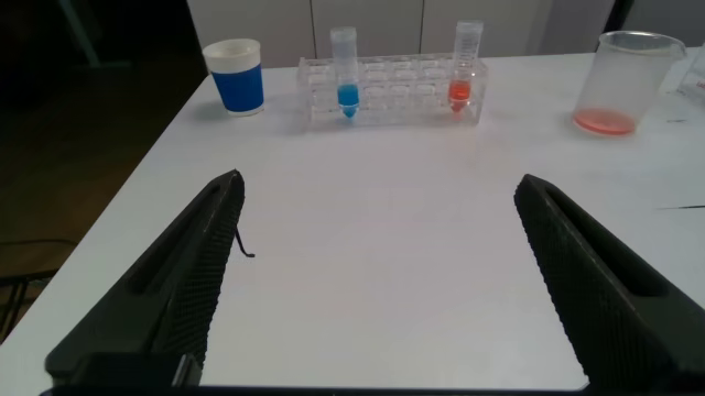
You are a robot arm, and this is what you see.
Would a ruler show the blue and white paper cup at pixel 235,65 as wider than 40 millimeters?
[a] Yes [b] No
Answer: [a]
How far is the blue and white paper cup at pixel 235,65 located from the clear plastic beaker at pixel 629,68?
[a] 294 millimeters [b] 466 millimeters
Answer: [b]
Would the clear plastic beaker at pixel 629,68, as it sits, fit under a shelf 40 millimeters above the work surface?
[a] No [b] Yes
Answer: [a]
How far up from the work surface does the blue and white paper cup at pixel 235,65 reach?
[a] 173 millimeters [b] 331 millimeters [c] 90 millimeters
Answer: [c]
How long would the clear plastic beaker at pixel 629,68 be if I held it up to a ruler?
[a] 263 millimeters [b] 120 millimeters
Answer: [b]
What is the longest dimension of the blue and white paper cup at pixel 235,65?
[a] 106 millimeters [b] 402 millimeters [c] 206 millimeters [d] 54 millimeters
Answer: [a]
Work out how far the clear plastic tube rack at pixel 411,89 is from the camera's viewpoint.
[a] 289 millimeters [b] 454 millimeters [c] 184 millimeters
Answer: [b]
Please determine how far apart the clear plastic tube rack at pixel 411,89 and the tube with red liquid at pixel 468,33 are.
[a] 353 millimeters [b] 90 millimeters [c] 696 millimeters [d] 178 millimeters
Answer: [b]
